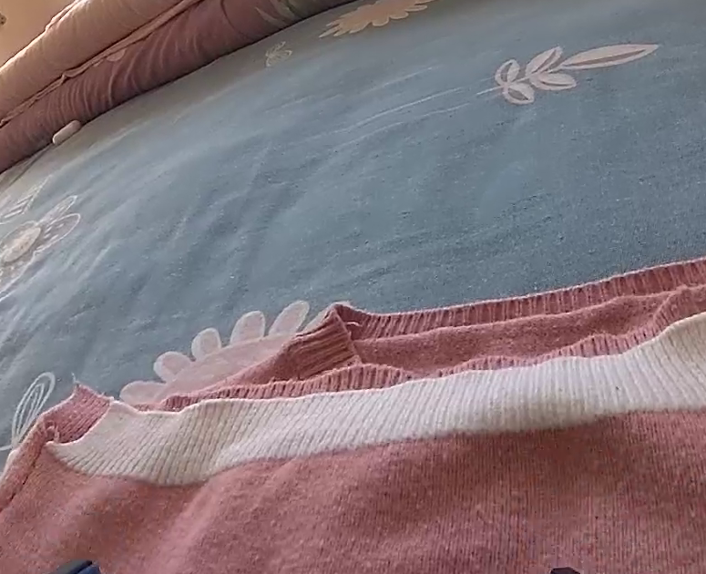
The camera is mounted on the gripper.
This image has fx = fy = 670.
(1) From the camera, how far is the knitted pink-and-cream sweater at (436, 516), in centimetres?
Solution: 17.0 centimetres.
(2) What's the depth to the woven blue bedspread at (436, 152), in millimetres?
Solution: 404 millimetres.
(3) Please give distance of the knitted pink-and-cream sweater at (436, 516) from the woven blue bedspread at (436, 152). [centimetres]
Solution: 27.5 centimetres.
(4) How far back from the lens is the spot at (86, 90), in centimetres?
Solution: 104.2 centimetres.
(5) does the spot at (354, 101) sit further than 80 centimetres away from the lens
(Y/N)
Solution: N.
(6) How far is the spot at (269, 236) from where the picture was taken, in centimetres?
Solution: 41.5 centimetres.
